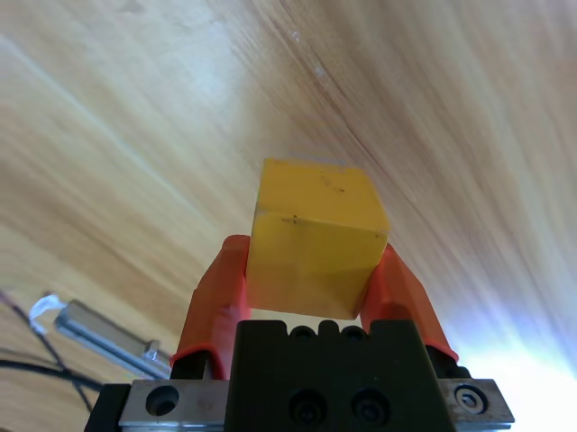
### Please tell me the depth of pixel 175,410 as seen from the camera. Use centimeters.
7.4 cm, roughly.

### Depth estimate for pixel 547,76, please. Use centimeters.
Estimated at 17.1 cm.

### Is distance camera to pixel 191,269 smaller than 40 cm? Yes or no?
Yes.

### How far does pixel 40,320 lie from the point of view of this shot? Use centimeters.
Close to 24.6 cm.

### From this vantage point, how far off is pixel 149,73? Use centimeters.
The camera is 16.2 cm from pixel 149,73.

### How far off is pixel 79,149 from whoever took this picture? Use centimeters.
I'd say 18.0 cm.

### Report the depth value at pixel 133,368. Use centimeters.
It's about 26.1 cm away.

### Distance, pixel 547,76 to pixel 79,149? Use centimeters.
Around 23.7 cm, point to point.

